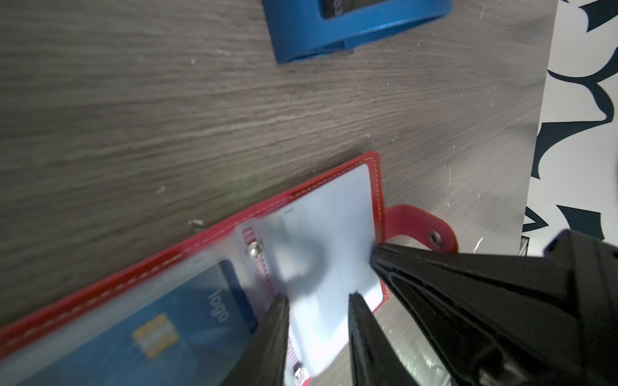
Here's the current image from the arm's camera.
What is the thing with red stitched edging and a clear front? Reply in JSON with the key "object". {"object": "card holder"}
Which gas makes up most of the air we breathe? nitrogen
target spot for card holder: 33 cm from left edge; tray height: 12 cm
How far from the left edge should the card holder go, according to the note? 33 cm
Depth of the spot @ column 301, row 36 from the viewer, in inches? 2.9 inches
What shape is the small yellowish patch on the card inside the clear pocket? roughly square
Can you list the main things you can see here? a red-trimmed card holder, a blue object, black gripper fingers, a wood-grain surface, black-and-white patterned material
